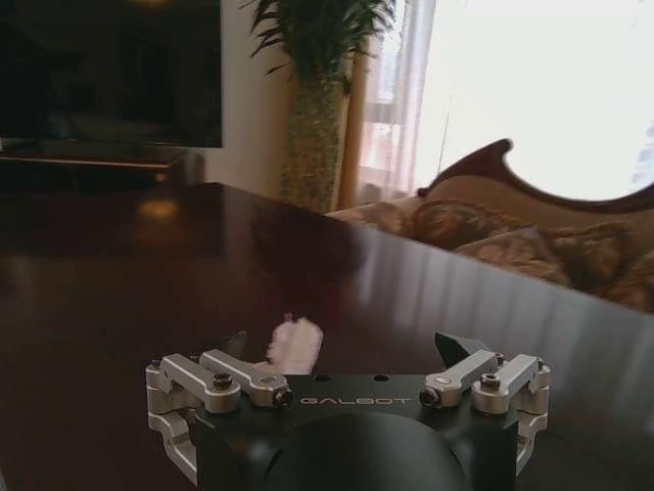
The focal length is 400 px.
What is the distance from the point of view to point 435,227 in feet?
4.880

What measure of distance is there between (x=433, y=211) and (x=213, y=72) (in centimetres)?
144.2

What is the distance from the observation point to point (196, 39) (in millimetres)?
2085

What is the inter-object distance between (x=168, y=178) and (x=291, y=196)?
0.695m

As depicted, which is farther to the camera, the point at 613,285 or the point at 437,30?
the point at 437,30

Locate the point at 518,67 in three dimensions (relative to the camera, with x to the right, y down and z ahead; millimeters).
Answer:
(970, -898, 1968)

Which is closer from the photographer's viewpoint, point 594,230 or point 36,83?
point 594,230

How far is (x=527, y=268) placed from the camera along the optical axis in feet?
3.834

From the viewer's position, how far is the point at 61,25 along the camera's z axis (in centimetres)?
198.1

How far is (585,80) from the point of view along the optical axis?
5.911ft

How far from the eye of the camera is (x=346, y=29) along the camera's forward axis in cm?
182.9

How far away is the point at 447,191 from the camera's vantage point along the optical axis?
1681 millimetres

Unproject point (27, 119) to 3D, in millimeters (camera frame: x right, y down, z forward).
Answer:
(-1578, -687, 2111)

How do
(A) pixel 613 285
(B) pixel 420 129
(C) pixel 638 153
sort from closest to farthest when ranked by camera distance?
(A) pixel 613 285, (C) pixel 638 153, (B) pixel 420 129

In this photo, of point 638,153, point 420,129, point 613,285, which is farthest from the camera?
point 420,129

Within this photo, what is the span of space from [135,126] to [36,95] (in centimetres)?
49.9

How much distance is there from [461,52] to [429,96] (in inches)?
10.81

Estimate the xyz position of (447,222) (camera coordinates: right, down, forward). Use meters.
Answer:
(0.456, -0.094, 1.468)

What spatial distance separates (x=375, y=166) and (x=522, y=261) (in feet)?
5.316

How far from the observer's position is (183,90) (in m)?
2.161

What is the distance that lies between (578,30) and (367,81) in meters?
1.155

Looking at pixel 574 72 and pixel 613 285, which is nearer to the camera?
pixel 613 285

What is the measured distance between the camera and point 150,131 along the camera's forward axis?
7.252 ft
